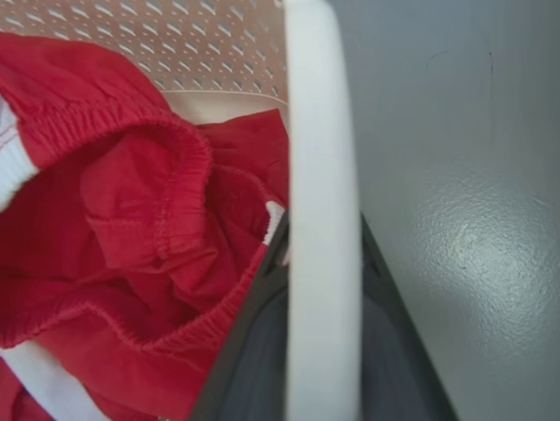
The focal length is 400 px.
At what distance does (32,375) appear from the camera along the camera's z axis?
0.173m

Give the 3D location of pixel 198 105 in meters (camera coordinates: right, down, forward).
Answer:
(-0.043, -0.055, 0.211)

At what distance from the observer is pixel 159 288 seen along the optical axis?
159mm

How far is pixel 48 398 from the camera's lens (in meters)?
0.175

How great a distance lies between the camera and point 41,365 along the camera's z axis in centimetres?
17.4

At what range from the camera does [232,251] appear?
0.159 metres

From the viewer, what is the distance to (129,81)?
0.145 meters

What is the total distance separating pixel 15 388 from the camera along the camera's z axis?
0.179 metres

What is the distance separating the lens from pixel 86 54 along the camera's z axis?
0.145m

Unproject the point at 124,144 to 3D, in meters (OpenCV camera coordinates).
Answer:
(-0.053, -0.023, 0.138)

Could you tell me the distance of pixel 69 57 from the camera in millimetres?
143

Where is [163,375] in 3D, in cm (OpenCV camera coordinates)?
(-4.5, 6.4, 16.2)
